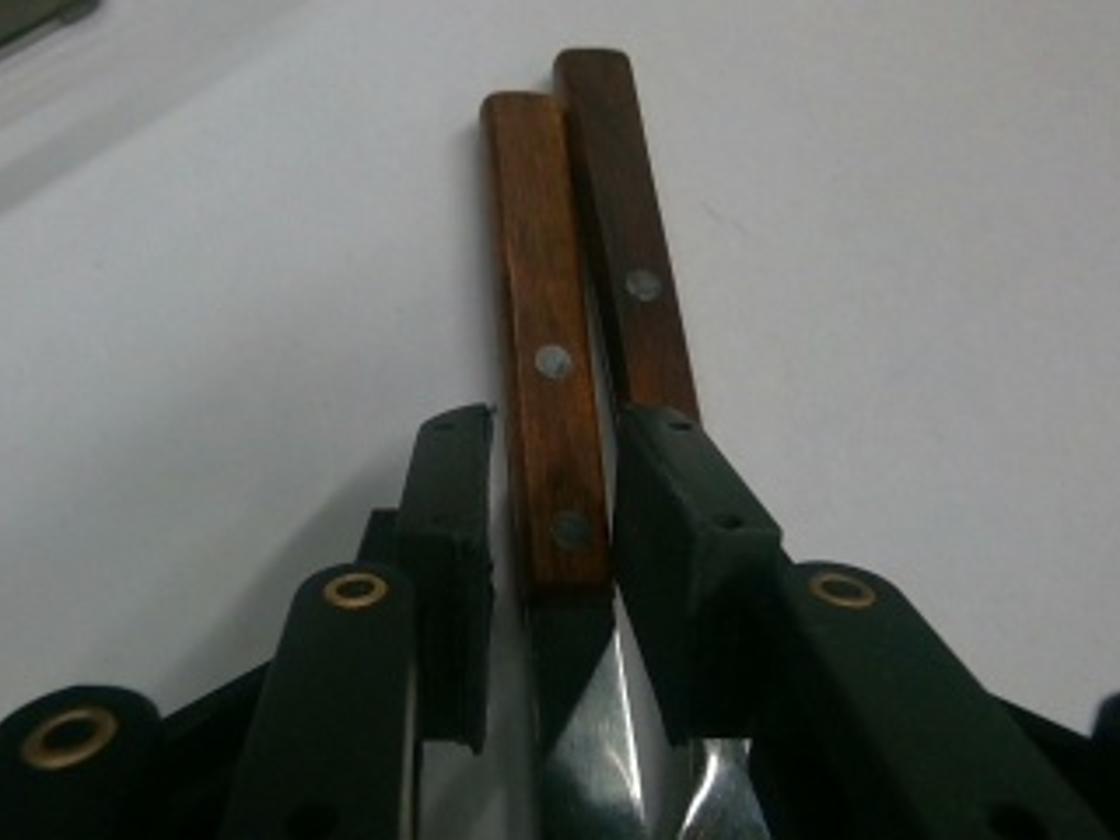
Q: Set the gripper width for the brown wooden handle at <554, 474>: how wide is it?
A: Approximately 1.1 cm
